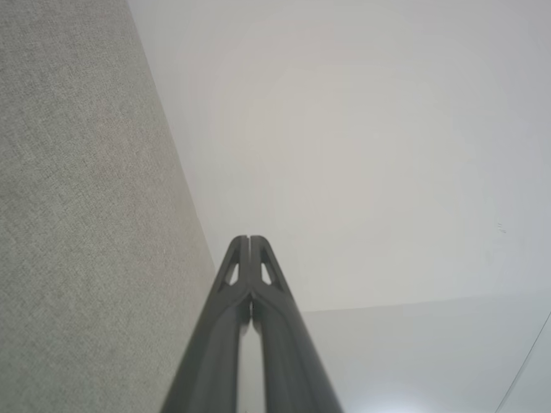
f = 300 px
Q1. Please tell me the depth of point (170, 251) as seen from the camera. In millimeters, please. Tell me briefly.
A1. Along the camera's viewing axis, point (170, 251) is 313 mm out.

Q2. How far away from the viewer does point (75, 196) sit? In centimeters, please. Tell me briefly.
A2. The estimated depth of point (75, 196) from the camera is 18.7 cm.

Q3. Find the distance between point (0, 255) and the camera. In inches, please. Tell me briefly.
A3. The distance from the camera to point (0, 255) is 5.4 in.

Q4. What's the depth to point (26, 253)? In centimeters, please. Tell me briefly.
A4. Measured from the camera, point (26, 253) is 15.0 cm away.

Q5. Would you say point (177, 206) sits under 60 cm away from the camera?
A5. Yep

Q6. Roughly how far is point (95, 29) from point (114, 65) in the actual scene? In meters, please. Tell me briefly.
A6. The segment joining point (95, 29) and point (114, 65) has a length of 0.031 m.

